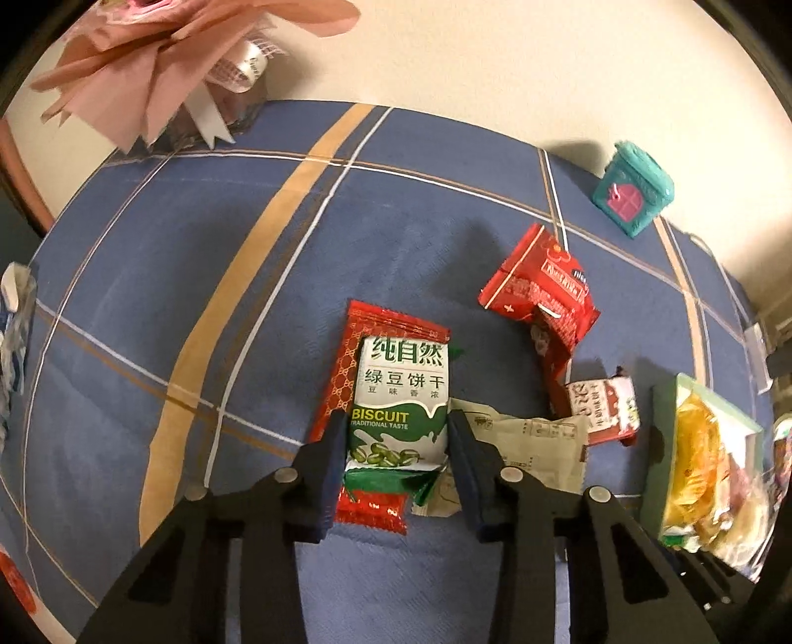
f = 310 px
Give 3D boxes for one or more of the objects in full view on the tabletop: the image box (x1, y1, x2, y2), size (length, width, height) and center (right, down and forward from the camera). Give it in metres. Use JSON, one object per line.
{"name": "red snack packet", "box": [478, 223, 600, 417], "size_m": [0.089, 0.071, 0.047], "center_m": [0.092, -0.003, 0.169]}

